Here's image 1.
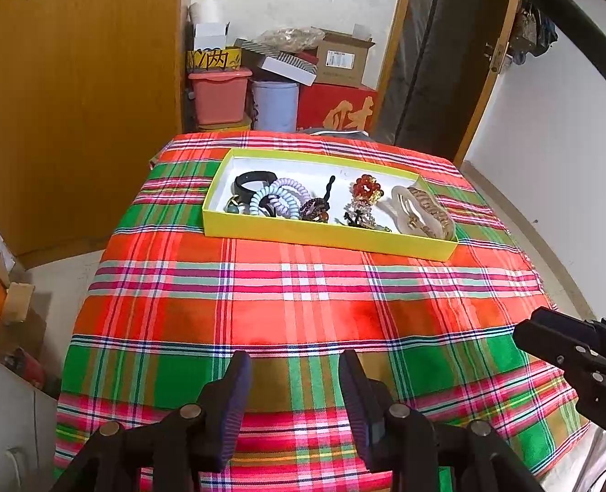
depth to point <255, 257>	26.8 cm.
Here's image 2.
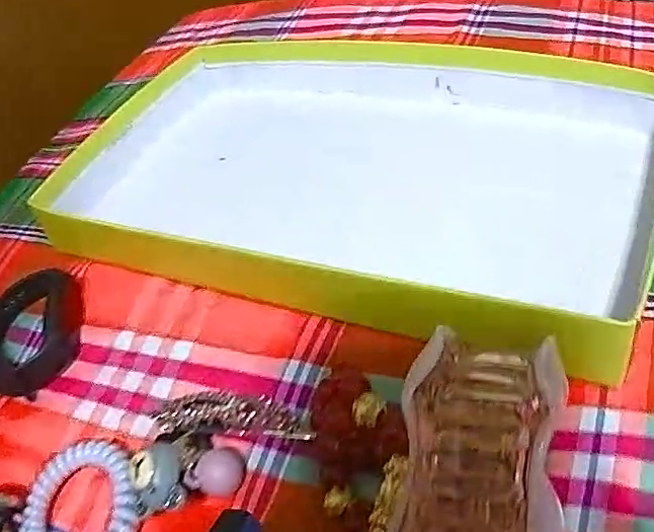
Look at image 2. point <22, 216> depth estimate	34.7 cm.
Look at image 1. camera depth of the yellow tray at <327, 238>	28.0 cm.
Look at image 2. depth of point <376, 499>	17.0 cm.
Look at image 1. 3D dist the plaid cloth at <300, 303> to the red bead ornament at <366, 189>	19.4 cm.
